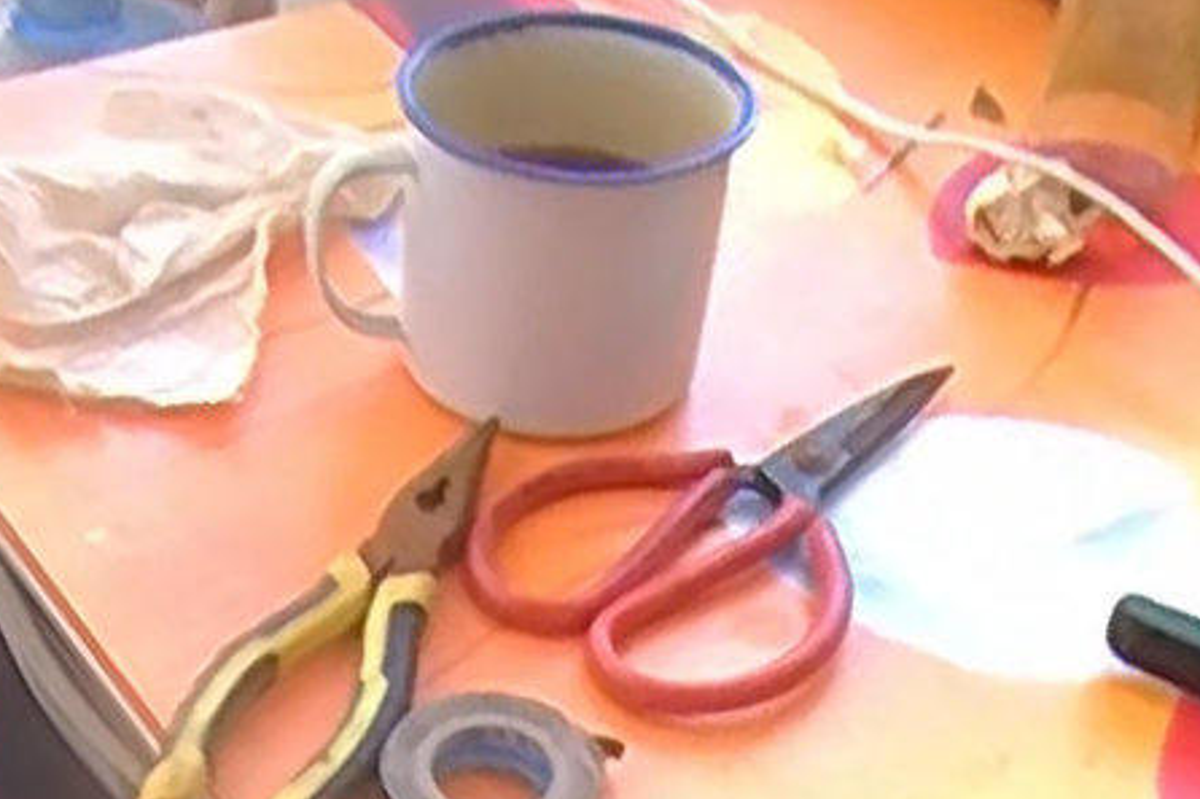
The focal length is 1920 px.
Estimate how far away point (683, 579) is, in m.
0.570
